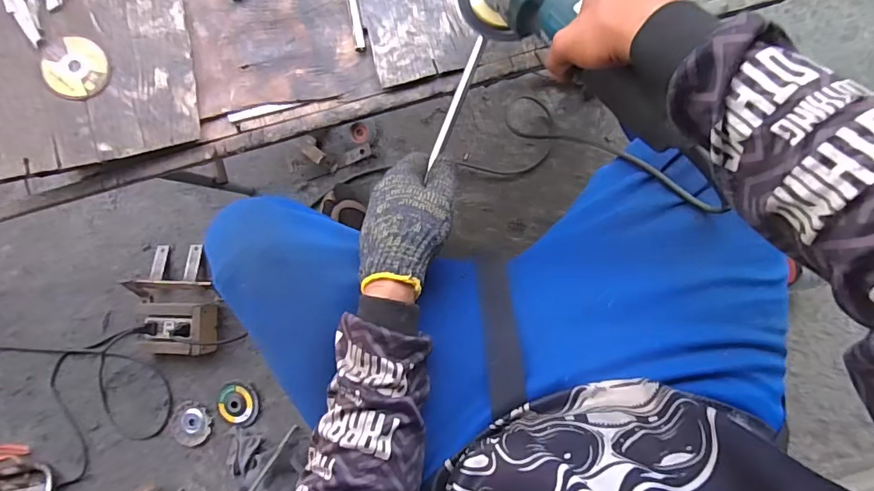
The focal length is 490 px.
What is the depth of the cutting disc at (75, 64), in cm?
54.6
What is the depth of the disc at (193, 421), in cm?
97.6
